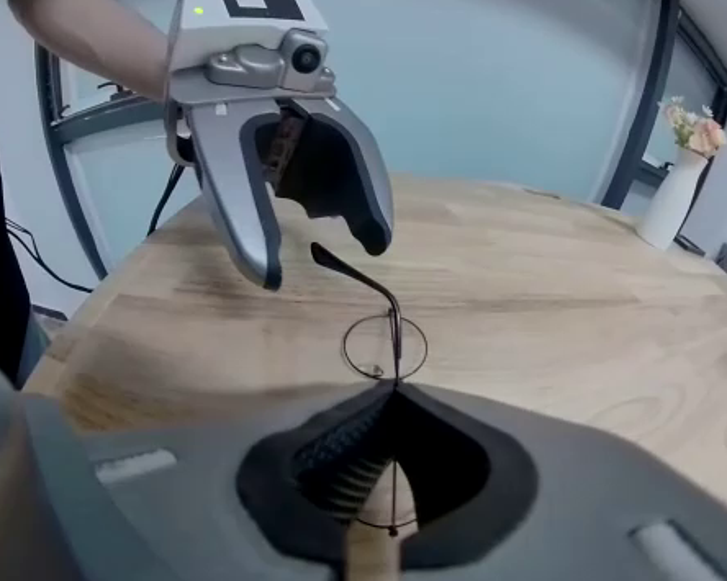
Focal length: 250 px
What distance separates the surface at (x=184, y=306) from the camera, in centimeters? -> I'd estimate 17.6cm.
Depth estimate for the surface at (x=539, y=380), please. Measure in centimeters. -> Maybe 14.2cm.
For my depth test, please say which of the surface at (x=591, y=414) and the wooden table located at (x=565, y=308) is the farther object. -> The wooden table located at (x=565, y=308), it's more distant.
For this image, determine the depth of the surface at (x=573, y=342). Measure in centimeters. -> The surface at (x=573, y=342) sits about 16.5cm away.
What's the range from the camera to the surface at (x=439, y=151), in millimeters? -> It's 804mm away.
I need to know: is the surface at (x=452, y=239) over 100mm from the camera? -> Yes.
